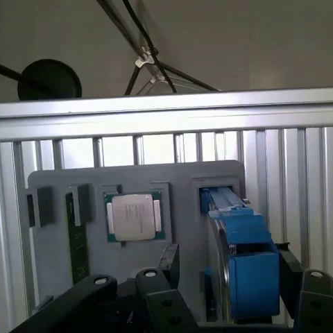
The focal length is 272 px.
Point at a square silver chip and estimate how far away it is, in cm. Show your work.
Pixel: (133, 217)
Opposite edges: (131, 194), (135, 240)
Span in the image = sqrt((135 - 131)**2 + (240 - 194)**2) = 46 px
True span ~ 4.2 cm
Depth = focal length * true span / span in the image = 272 * 4.2 / 46 = 24.8 cm
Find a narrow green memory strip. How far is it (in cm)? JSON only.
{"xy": [74, 236], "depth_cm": 24.1}
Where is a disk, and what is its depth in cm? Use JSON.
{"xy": [242, 267], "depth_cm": 10.8}
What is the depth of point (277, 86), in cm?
107.6
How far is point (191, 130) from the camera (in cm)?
26.3
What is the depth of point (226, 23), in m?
1.06
